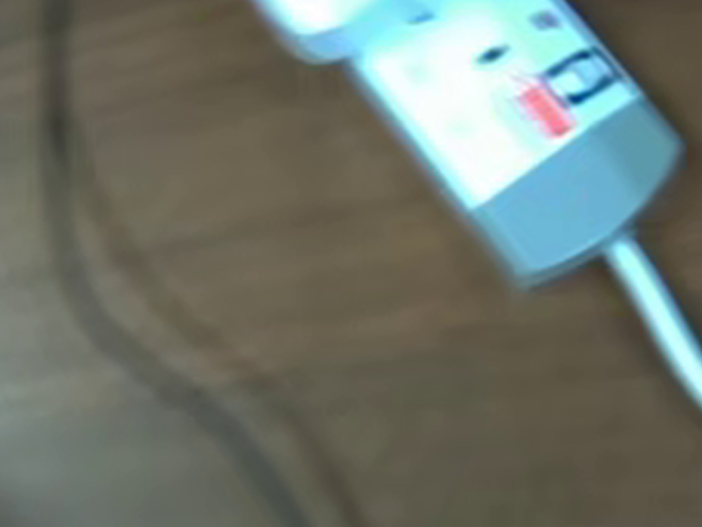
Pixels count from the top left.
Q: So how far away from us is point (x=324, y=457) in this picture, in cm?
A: The range from the camera to point (x=324, y=457) is 36.1 cm.
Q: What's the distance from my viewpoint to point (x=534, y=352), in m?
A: From the lens, point (x=534, y=352) is about 0.362 m away.
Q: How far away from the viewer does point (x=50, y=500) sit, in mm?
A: From where the picture was taken, point (x=50, y=500) is about 369 mm away.
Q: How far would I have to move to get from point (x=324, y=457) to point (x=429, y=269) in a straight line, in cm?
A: Straight-line distance, point (x=324, y=457) to point (x=429, y=269): 7.7 cm.
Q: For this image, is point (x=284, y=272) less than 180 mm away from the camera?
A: No.
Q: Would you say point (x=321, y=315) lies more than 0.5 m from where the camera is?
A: No.
